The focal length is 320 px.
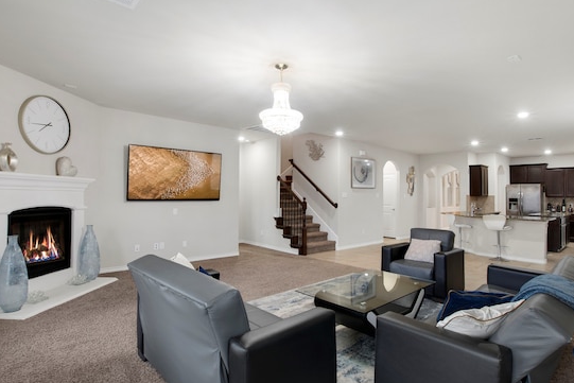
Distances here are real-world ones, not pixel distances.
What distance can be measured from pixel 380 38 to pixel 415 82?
3.87ft

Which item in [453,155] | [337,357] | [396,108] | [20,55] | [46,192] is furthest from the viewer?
[453,155]

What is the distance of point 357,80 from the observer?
11.9 ft

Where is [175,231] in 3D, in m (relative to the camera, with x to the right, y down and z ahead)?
(-1.97, 0.72, 5.77)

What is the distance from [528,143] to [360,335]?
7500 mm

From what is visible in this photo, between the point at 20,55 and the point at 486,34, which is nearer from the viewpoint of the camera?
the point at 486,34

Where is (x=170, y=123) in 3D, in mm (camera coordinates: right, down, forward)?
(-2024, -1179, 5711)

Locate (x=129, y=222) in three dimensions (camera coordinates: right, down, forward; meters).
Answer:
(-2.53, 0.50, 5.31)

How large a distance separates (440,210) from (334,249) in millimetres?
5316

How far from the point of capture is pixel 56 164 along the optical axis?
4.28m

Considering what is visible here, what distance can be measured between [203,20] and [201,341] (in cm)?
226

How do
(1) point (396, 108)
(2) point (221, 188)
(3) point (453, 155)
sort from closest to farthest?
(1) point (396, 108)
(2) point (221, 188)
(3) point (453, 155)

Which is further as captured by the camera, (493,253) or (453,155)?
(453,155)

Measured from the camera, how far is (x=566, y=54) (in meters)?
2.87

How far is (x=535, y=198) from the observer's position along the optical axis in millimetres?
8436

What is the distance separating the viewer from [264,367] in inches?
56.8

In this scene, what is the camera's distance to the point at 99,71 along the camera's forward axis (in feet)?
11.8

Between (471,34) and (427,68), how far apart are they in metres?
0.69

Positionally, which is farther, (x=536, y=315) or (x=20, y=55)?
(x=20, y=55)

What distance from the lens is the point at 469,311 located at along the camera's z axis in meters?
1.60

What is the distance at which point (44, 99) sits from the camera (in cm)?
403

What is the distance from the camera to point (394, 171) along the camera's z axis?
950 cm

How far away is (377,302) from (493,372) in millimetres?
1352
